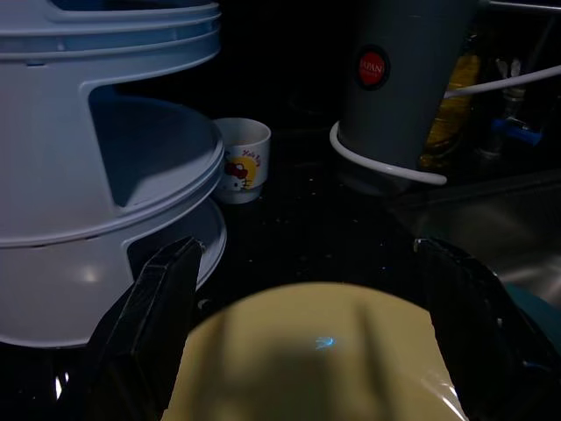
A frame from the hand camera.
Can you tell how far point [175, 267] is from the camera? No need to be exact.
0.09 m.

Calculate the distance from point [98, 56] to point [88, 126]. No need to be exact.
0.04 m.

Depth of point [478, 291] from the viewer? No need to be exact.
0.08 m.

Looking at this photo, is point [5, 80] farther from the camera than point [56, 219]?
No.

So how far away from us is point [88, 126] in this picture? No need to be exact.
0.18 m.

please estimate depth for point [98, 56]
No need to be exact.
0.17 m.

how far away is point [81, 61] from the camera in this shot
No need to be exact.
0.17 m.

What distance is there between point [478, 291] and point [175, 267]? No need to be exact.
0.07 m.

